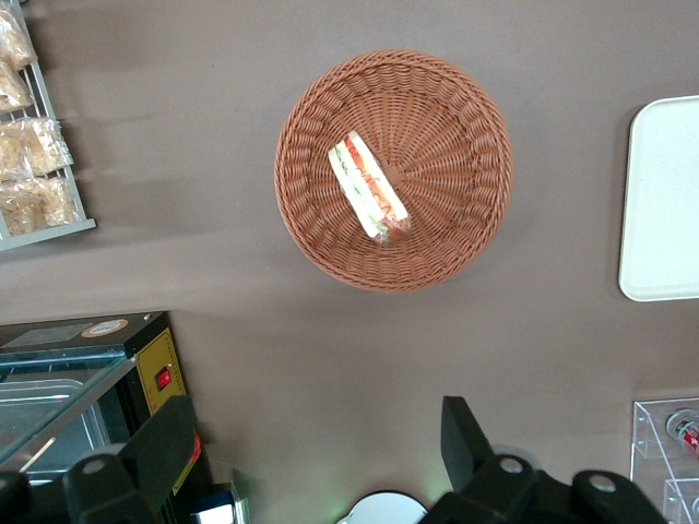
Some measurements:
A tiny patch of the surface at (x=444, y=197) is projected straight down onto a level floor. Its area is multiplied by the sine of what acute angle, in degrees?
89 degrees
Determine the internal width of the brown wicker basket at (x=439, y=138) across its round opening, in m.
0.275 m
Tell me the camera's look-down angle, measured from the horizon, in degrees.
74 degrees
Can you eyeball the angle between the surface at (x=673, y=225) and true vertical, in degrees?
88 degrees
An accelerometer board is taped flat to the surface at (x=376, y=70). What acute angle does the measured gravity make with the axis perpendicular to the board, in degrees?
61 degrees
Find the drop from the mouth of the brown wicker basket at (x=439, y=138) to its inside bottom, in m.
0.044 m
